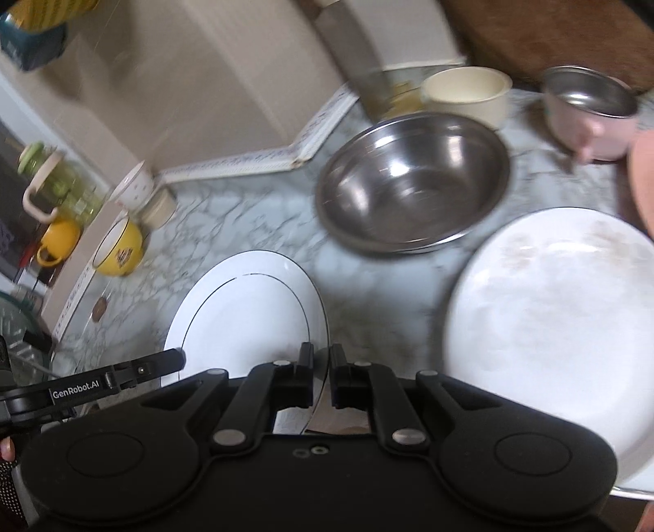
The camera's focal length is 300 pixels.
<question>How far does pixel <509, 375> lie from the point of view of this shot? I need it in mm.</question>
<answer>The depth of pixel <509, 375> is 164 millimeters.</answer>
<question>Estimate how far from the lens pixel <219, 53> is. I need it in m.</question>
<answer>Pixel <219, 53> sits 0.23 meters from the camera.</answer>
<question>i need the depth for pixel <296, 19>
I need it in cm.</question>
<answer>From where the picture was taken, pixel <296, 19> is about 27 centimeters away.</answer>
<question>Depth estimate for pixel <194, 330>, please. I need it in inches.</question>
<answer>From the viewpoint of this photo, pixel <194, 330> is 8 inches away.</answer>
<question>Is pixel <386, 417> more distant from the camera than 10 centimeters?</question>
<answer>No</answer>
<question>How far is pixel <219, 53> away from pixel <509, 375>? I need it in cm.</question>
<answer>From pixel <219, 53> to pixel <509, 375> it is 37 centimeters.</answer>
